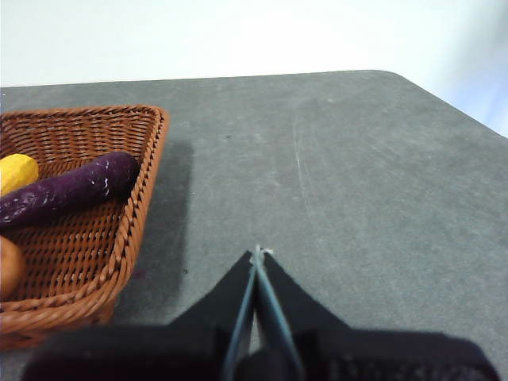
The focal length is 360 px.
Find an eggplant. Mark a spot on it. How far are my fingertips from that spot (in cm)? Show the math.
Where the fingertips would meet: at (259, 258), depth ~ 13.4 cm
Eggplant: at (106, 178), depth ~ 31.1 cm
Ahead = object depth - fingertip depth = 31.1 - 13.4 = 17.7 cm
Right of the fingertips ~ -13.3 cm
Down from the fingertips ~ -3.6 cm
Distance = sqrt(ahead**2 + right**2 + down**2) = sqrt(17.7**2 + (-13.3)**2 + (-3.6)**2) = 22.4 cm
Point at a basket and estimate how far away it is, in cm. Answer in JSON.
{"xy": [82, 254], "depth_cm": 28.3}
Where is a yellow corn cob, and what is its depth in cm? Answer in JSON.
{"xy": [18, 168], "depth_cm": 32.2}
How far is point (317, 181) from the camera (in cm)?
39.5
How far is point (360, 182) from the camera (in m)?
0.393
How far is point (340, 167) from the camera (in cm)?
42.1
